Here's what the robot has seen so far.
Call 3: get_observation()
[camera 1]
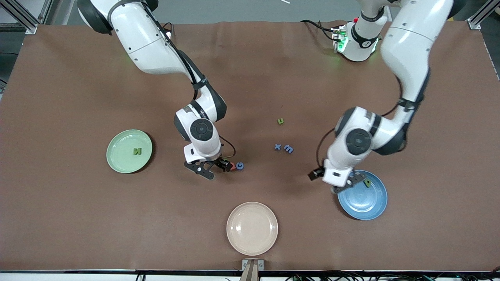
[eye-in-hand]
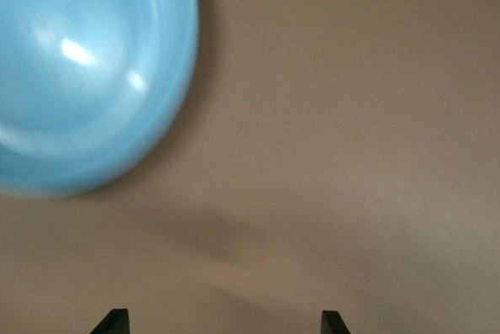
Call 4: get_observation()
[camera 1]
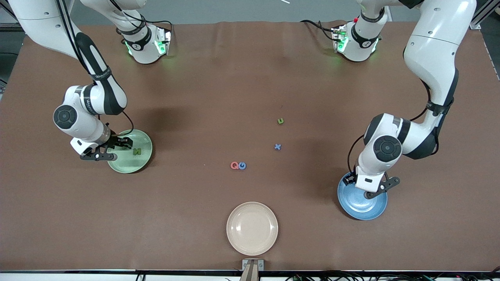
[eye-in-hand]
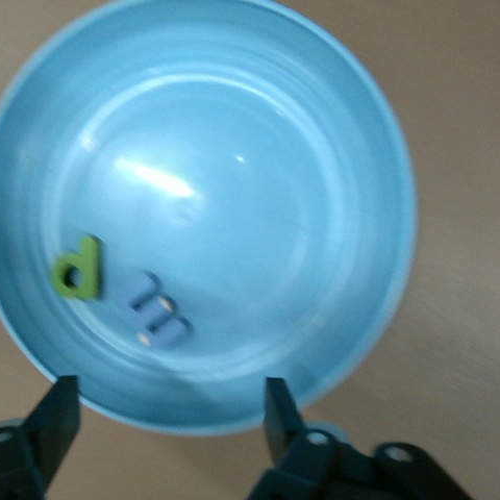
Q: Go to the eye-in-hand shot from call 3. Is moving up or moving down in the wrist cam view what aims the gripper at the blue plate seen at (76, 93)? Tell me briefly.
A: Up from the camera's view.
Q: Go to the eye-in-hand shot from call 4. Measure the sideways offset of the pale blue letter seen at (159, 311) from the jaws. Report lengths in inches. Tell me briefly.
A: Around 0.3 in left.
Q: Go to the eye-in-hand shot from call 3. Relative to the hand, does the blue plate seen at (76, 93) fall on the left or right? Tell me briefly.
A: Left for the blue plate seen at (76, 93).
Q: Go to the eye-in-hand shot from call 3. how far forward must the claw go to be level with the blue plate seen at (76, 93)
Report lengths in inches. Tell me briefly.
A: 2.1 in forward.
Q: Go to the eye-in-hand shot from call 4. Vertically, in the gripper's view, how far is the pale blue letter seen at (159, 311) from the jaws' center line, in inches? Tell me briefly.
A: Nudge it 1.2 in up.
